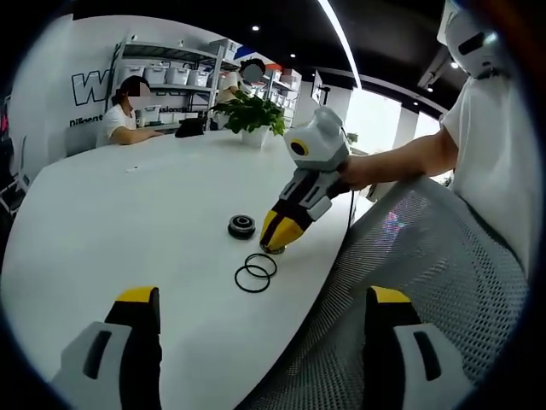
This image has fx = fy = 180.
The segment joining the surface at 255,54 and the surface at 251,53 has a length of 0.25 meters.
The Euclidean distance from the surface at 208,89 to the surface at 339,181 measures 2.73 meters.
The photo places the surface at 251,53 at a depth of 2.95 meters.
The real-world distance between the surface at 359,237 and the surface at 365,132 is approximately 5.67 meters.
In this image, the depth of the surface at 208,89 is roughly 2.11 meters.
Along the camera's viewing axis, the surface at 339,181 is 0.22 meters out.
